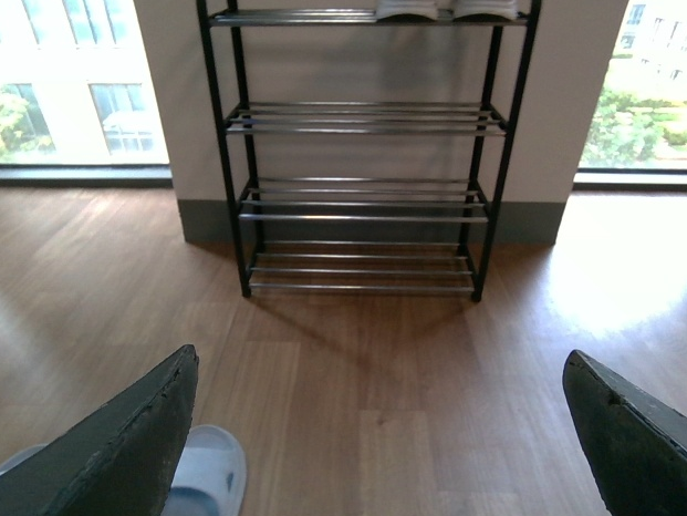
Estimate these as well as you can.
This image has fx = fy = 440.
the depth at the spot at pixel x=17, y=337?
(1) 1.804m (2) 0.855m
(2)
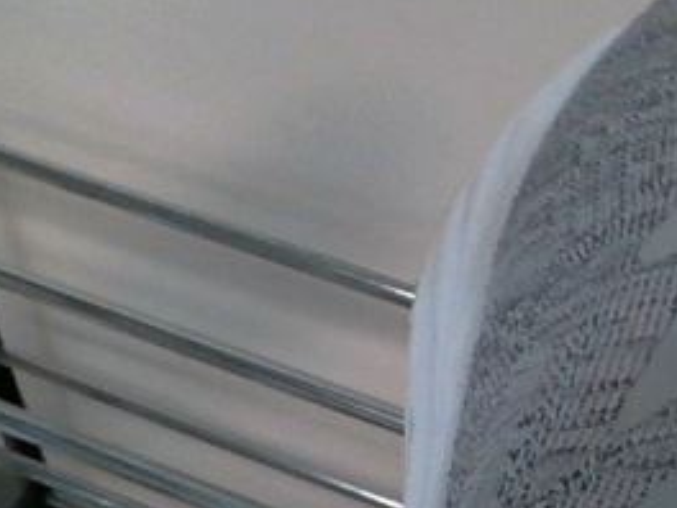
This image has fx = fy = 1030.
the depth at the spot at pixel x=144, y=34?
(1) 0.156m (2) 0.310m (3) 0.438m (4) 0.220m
(3)
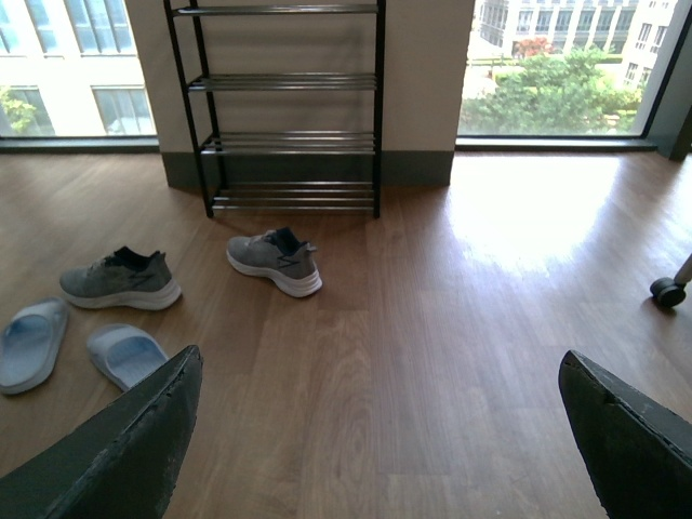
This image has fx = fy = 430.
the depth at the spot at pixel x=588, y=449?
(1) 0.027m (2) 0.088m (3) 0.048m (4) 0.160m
(2)
